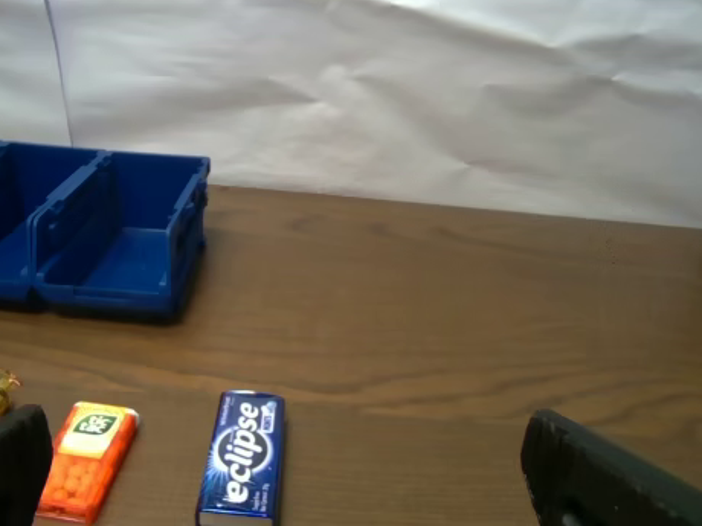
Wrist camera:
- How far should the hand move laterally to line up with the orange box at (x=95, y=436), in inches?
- About 4.3 in left.
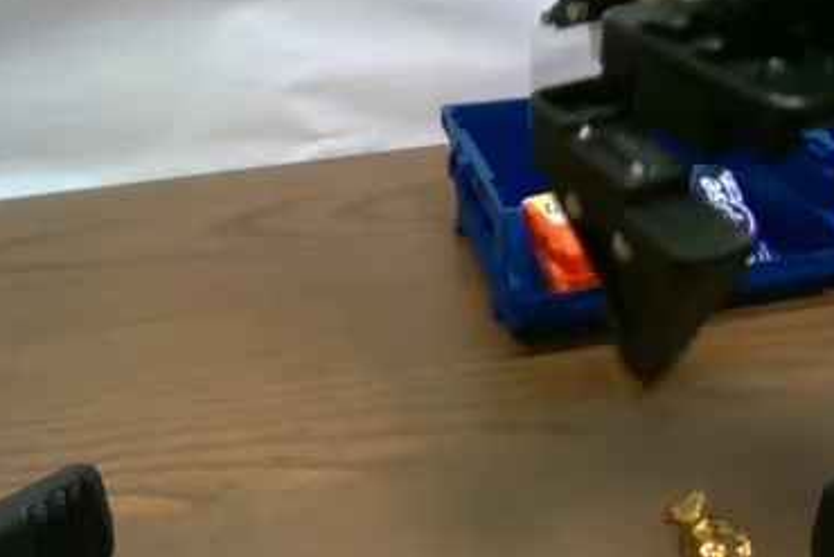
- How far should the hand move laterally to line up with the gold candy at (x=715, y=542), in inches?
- About 3.7 in right.
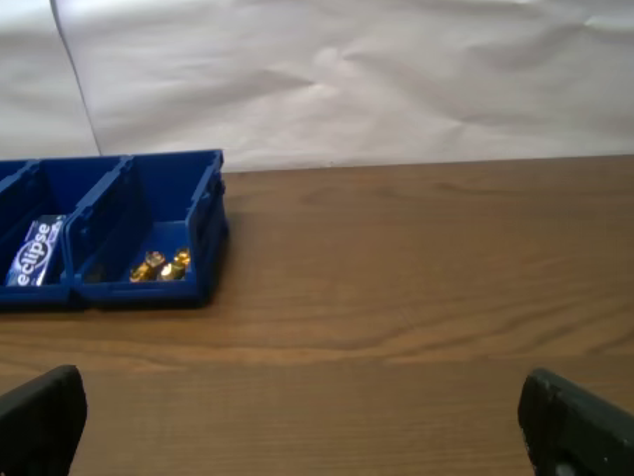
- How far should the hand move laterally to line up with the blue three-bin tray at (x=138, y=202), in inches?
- About 7.0 in left.
